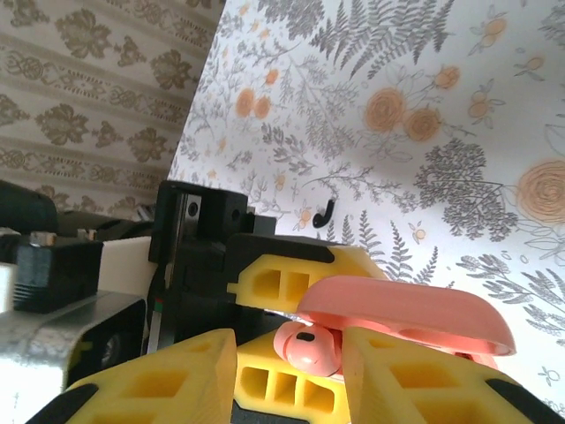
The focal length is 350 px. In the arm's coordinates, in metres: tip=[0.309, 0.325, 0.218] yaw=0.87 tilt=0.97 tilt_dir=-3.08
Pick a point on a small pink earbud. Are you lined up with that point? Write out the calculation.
Small pink earbud: at (311, 348)
Spot straight below the gripper: (319, 337)
Gap right in the picture ≈ -0.002 m
Gap up in the picture ≈ -0.003 m
Picture right, in the arm's axes = (cos(yaw), sin(yaw)) = (cos(0.87), sin(0.87)) = (0.645, 0.764)
Picture up, in the arm's axes = (-sin(yaw), cos(yaw)) = (-0.764, 0.645)
Move = gap right × picture right + gap up × picture up = -0.002 × (0.645, 0.764) + (-0.003) × (-0.764, 0.645) = (0.001, -0.003) m
Goal = tip + move = (0.309, 0.325) + (0.001, -0.003) = (0.310, 0.322) m
Distance to move = √(0.001² + (-0.003)²) = 0.003 m
Lined up (within 0.02 m)? 0.003 < 0.02, so yes
